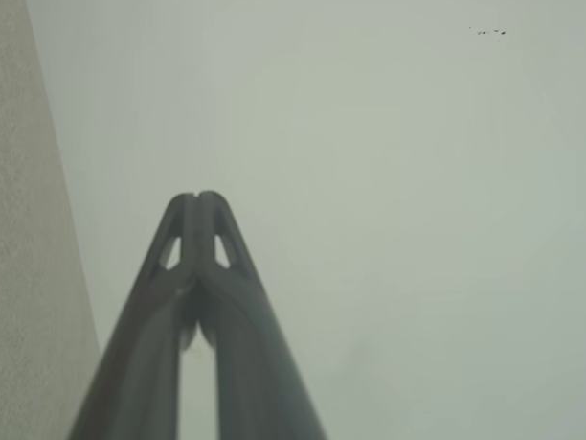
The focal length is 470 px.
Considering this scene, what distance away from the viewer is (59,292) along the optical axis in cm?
36.0

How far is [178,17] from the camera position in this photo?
486 mm

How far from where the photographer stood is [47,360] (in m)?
0.34

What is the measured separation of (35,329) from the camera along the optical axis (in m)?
0.32

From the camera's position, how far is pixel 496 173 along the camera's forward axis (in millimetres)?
638

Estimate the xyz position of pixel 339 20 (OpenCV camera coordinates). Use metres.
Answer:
(0.053, -0.224, 0.523)

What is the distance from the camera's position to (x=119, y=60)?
499 millimetres

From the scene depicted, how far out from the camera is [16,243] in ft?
0.90

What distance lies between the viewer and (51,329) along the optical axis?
347 millimetres

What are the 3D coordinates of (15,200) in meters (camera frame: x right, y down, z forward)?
(-0.174, -0.011, 0.272)

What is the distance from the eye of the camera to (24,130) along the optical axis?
0.28 meters
